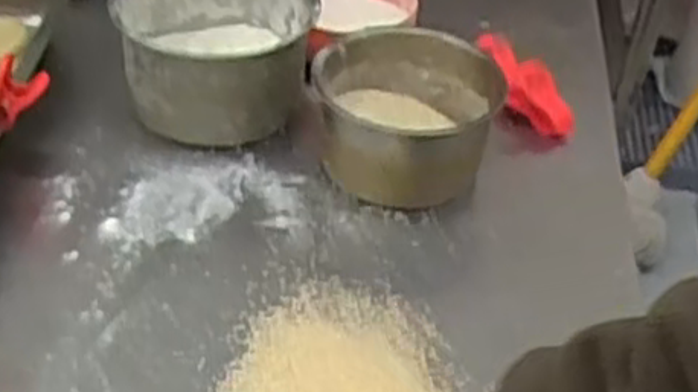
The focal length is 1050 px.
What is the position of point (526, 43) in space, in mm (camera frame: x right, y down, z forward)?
(176, -151, 1064)

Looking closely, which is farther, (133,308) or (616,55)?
(616,55)

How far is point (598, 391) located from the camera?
28.6 cm

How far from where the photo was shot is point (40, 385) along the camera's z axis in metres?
0.59

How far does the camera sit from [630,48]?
2182 millimetres

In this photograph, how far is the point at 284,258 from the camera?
0.69m

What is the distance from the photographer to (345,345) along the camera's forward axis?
64.4cm

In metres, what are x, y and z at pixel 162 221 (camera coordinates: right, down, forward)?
(-0.128, 0.018, 0.710)

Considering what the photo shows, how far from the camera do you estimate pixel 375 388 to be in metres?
0.62

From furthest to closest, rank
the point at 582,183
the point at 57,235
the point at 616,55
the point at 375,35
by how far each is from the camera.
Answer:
1. the point at 616,55
2. the point at 582,183
3. the point at 375,35
4. the point at 57,235

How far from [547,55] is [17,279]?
1.971 ft

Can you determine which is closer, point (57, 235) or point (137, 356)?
point (137, 356)

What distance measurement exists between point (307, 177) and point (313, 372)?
0.18m

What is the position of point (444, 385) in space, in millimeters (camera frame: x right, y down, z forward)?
(56, 112, 624)

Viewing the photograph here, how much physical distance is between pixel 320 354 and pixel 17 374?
0.18m

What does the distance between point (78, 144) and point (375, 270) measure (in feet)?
0.80

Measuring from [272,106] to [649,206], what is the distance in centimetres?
133.8

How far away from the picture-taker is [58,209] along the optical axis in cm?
71.4

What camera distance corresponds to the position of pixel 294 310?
0.66 metres

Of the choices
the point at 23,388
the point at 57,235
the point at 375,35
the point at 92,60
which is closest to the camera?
the point at 23,388

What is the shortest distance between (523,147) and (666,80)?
1.50 metres

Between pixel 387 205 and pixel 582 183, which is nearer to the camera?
pixel 387 205

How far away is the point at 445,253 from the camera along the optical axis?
72.1 centimetres
